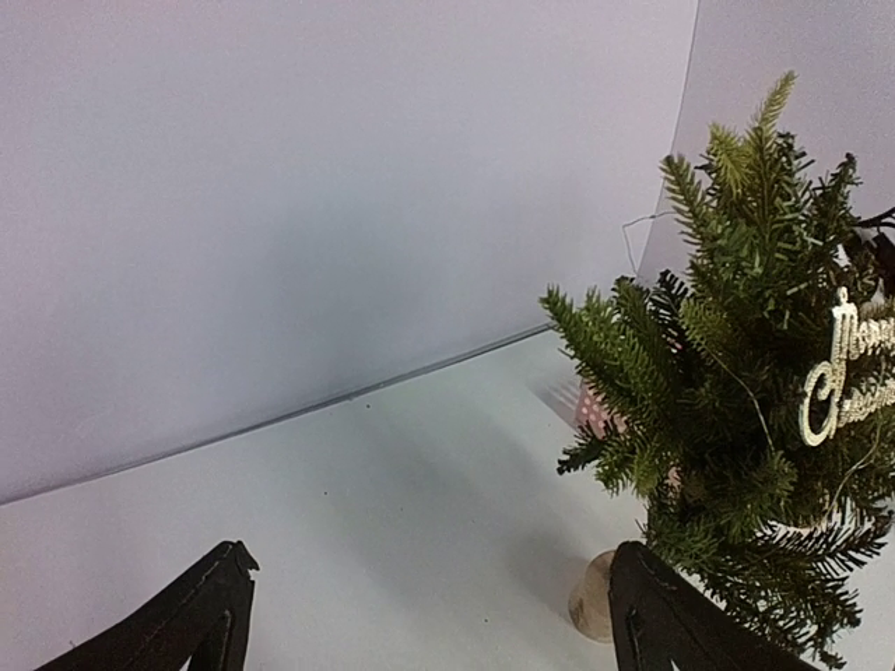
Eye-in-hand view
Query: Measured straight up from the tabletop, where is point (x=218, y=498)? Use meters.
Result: 0.000m
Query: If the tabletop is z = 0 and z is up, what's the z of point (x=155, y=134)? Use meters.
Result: 0.335m
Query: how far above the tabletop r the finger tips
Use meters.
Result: 0.306m
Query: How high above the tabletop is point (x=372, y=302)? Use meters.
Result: 0.114m
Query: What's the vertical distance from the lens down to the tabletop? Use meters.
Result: 0.401m
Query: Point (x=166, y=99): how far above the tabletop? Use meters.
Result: 0.365m
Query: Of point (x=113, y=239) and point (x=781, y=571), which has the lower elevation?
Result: point (x=781, y=571)
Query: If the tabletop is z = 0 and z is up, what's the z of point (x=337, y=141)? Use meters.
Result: 0.309m
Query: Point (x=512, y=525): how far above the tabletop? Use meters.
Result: 0.000m
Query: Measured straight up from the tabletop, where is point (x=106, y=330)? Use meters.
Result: 0.157m
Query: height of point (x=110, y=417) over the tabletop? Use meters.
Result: 0.050m
